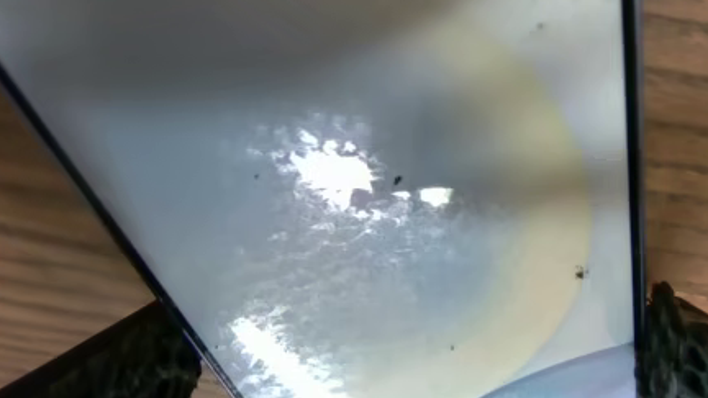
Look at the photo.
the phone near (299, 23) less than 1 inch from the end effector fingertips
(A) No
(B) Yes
(A) No
